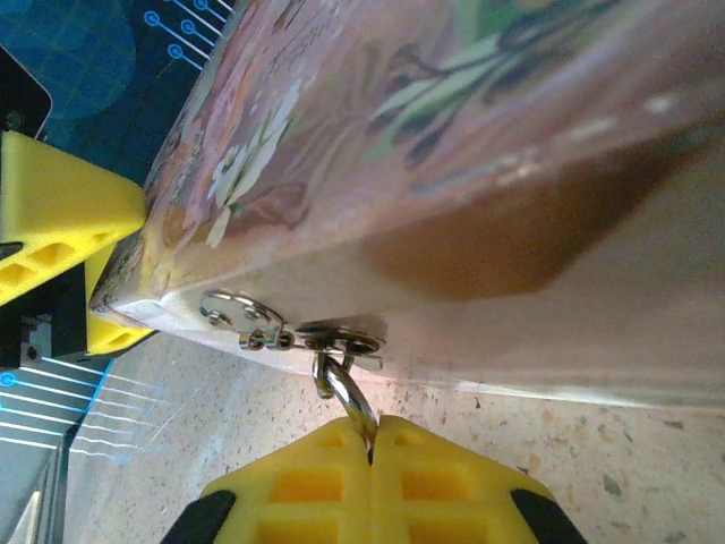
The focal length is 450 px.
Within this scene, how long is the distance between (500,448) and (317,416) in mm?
84

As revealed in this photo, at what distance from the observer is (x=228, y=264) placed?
0.07 m

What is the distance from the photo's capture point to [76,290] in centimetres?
19.9

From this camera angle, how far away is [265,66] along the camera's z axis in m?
0.10

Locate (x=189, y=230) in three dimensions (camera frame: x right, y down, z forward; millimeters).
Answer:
(-37, -10, 94)

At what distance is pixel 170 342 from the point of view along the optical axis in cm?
37.7

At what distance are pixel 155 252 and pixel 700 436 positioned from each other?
4.89 inches

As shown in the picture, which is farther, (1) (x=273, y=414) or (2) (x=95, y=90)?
(2) (x=95, y=90)

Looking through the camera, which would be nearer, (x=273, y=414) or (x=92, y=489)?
(x=273, y=414)

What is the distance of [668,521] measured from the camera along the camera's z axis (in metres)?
0.08

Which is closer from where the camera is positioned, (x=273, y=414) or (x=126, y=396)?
(x=273, y=414)

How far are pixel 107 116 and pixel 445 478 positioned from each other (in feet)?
2.09

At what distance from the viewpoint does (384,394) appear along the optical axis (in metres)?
0.15

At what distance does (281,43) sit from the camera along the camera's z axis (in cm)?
9.7

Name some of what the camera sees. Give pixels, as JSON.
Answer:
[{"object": "little wire ring", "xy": [359, 405]}, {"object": "small clasp", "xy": [340, 338]}]

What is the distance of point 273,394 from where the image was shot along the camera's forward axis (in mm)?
210

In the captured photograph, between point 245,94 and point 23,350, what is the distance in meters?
0.17

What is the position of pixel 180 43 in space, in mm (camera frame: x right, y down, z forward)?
(-244, -310, 584)
